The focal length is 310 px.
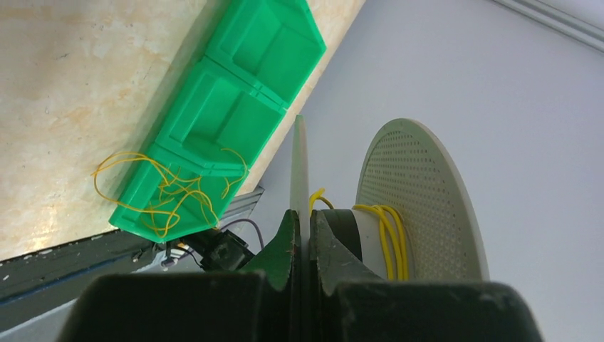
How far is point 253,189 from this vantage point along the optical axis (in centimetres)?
85.5

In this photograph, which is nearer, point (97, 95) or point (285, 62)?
point (97, 95)

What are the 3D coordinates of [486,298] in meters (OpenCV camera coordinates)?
(0.020, 0.014, 0.034)

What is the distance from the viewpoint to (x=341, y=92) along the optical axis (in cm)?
84.1

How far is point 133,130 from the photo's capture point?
366mm

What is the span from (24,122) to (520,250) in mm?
932

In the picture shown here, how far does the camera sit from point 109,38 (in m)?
0.28

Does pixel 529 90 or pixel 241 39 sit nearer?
pixel 241 39

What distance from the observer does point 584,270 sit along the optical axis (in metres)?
0.71

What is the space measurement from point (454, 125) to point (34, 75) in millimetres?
787

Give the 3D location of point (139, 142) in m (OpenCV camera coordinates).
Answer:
(-0.211, -0.037, 0.386)

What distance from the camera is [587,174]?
0.69 m

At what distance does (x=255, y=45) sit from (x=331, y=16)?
0.25m

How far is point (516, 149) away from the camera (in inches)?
28.72

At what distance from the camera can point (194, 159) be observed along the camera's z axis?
0.39 metres

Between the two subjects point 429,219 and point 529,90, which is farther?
point 529,90

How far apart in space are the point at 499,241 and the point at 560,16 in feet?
1.74
